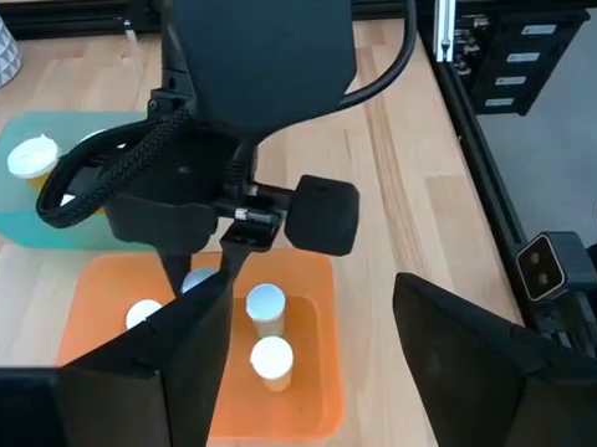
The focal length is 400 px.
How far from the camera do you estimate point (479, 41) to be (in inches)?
25.08

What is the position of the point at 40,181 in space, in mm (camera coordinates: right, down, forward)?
(-236, -38, 353)

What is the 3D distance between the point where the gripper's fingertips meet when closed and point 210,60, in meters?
0.082

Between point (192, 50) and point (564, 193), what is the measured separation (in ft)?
5.342

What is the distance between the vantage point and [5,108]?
494mm

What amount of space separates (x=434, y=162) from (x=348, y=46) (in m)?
0.332

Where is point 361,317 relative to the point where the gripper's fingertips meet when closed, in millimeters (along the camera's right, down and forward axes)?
(48, 58, 230)

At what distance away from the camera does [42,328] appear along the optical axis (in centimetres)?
33.2

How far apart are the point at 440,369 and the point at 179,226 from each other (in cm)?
13.5

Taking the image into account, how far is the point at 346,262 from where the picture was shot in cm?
37.0

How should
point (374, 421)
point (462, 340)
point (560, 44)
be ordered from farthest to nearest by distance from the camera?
1. point (560, 44)
2. point (374, 421)
3. point (462, 340)

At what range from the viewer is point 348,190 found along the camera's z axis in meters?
0.225

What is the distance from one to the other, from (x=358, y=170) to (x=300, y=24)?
0.310m

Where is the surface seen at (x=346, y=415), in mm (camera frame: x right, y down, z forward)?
(35, 142, 297)

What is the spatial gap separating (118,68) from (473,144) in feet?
1.522

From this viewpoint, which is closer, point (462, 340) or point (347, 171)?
point (462, 340)

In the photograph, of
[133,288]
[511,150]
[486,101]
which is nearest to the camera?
[133,288]

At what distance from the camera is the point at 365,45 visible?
1.851ft

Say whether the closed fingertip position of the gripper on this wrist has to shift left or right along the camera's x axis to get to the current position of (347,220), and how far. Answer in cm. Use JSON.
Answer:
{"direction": "right", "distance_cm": 2.2}

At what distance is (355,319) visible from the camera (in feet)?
1.111

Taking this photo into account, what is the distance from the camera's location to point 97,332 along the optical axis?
303 millimetres

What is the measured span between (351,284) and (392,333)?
0.173 ft

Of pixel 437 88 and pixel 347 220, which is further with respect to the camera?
pixel 437 88

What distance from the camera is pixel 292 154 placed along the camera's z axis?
44.5 centimetres

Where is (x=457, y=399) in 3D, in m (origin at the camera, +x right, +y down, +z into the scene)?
(0.030, 0.034, 0.078)

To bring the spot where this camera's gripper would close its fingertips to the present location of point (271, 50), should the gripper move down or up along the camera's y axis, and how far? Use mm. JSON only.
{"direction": "up", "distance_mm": 76}

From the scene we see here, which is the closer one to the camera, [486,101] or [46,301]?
[46,301]
